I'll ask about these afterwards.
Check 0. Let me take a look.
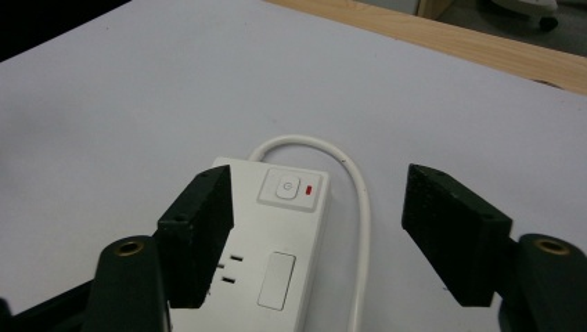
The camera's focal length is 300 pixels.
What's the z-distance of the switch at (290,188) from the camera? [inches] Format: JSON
{"answer_in": 7.7}
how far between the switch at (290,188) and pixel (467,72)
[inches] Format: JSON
{"answer_in": 8.7}
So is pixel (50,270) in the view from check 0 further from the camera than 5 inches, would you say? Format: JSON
{"answer": true}
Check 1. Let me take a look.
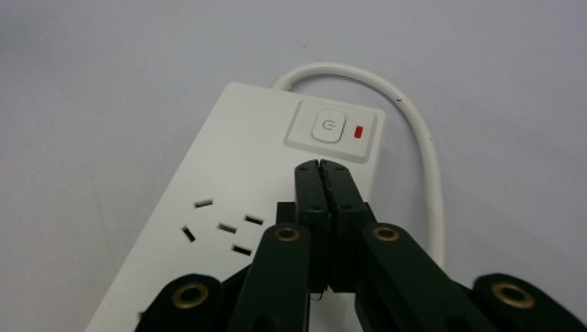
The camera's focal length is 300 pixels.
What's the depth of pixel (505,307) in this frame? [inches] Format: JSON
{"answer_in": 2.0}
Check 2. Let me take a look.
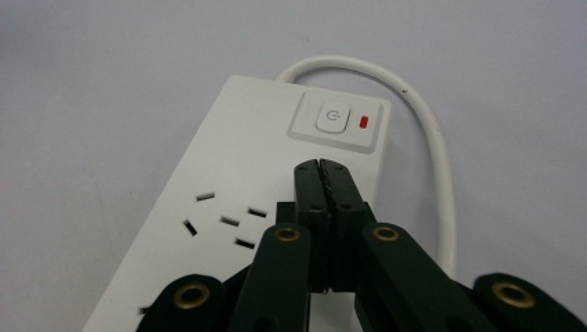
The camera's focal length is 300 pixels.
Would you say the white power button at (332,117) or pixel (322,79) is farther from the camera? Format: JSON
{"answer": "pixel (322,79)"}
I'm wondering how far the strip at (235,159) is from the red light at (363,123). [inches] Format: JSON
{"answer_in": 2.3}
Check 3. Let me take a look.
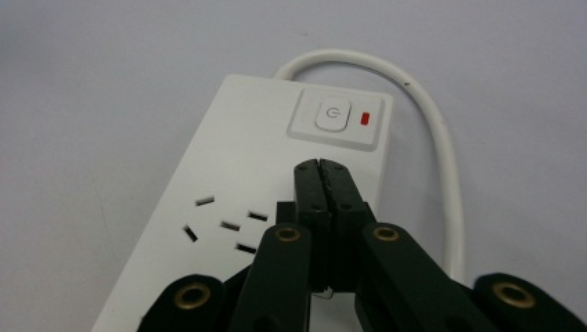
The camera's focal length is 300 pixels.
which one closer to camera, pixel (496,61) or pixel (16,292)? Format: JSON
{"answer": "pixel (16,292)"}
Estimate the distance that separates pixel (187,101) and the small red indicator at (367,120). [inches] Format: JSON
{"answer_in": 4.4}
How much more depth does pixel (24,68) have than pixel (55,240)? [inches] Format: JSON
{"answer_in": 2.9}
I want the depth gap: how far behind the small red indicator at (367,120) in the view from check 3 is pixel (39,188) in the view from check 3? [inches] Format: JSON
{"answer_in": 1.4}
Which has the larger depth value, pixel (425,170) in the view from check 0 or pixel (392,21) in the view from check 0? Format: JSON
{"answer": "pixel (392,21) in the view from check 0"}
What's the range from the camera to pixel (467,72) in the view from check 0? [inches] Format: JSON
{"answer_in": 11.3}
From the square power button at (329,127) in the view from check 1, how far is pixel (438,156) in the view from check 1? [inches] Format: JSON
{"answer_in": 2.5}
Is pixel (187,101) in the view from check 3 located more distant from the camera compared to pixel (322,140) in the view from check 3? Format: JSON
{"answer": true}
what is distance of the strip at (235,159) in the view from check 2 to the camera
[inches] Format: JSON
{"answer_in": 5.1}
